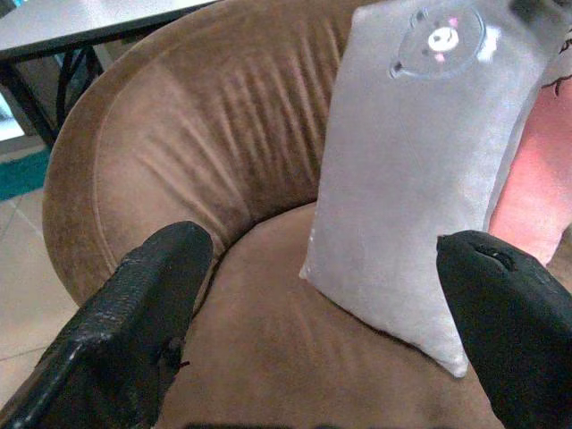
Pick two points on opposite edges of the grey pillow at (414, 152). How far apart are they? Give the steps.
Physical size ≈ 21.1 cm
Edges: (329, 122), (503, 184)
Size in the image = √((503 - 329)² + (184 - 122)²) = 185 px
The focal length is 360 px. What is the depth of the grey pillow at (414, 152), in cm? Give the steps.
Depth = focal length · physical size / size in the image = 360 · 21.1 / 185 = 41.1 cm
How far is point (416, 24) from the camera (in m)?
0.373
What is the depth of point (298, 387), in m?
0.477
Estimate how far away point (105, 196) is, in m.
0.485
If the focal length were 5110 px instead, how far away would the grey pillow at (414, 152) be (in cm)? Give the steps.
Depth = focal length · physical size / size in the image = 5110 · 21.1 / 185 = 582.8 cm
